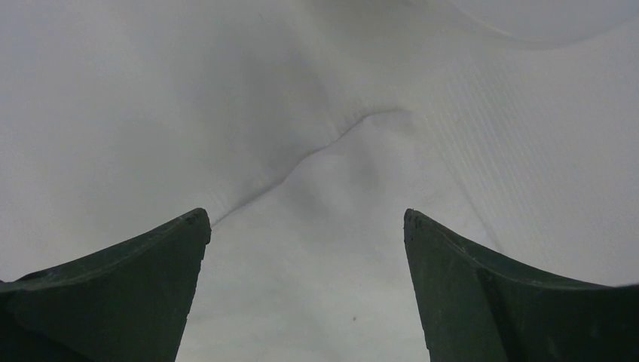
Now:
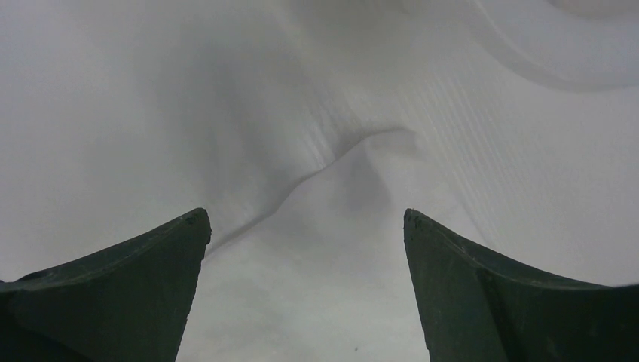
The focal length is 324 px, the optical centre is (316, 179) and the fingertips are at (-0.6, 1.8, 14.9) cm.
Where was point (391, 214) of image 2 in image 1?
[390, 190]
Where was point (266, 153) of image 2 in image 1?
[274, 129]
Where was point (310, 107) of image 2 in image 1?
[318, 90]
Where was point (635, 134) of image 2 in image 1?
out of view
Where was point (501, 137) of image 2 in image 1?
[499, 121]
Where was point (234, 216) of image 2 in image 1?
[244, 185]
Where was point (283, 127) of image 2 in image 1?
[291, 106]
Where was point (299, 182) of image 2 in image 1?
[305, 156]
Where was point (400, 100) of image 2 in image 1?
[401, 84]
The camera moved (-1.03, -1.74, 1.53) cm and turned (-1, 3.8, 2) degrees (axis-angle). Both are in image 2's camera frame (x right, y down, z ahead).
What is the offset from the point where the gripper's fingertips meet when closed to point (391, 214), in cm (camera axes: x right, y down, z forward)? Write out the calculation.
In image 1: (390, 190)
Lens distortion: small
With the camera's turn undone = (390, 190) rotated by (1, -3.8, -2) degrees = (368, 182)
Disparity in y = 182 − 214 = -32 px
Pixels from centre = 182 − 179 = 3 px
Depth = (focal length × move down − pixels from centre × move ahead) ÷ disparity = (324 × (-1.74) − 3 × 1.53) ÷ (-32) = (-563.76 − 4.59) ÷ (-32) = -568.35 ÷ (-32) = 17.8 cm
Right of the camera = (x − centre x) × depth ÷ focal length = (391 − 316) × 17.8 ÷ 324 = 4.1 cm
Down from the camera = (y − centre y) × depth ÷ focal length = (214 − 179) × 17.8 ÷ 324 = 1.9 cm
Offset = (right, down, depth) − fingertips = (4.1, 1.9, 17.8) − (-0.6, 1.8, 14.9) = (4.7, 0.1, 2.9) cm
Between the fingers? no
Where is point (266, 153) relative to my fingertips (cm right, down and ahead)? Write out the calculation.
In image 1: (274, 129)
Lens distortion: small
With the camera's turn undone = (274, 129) rotated by (1, -3.8, -2) degrees = (250, 125)
Disparity in y = 125 − 153 = -28 px
Pixels from centre = 125 − 179 = -54 px
Depth = (focal length × move down − pixels from centre × move ahead) ÷ disparity = (324 × (-1.74) − (-54) × 1.53) ÷ (-28) = (-563.76 − (-82.62)) ÷ (-28) = -481.14 ÷ (-28) = 17.2 cm
Right of the camera = (x − centre x) × depth ÷ focal length = (266 − 316) × 17.2 ÷ 324 = -2.7 cm
Down from the camera = (y − centre y) × depth ÷ focal length = (153 − 179) × 17.2 ÷ 324 = -1.4 cm
Offset = (right, down, depth) − fingertips = (-2.7, -1.4, 17.2) − (-0.6, 1.8, 14.9) = (-2.1, -3.2, 2.3) cm
Between the fingers? no
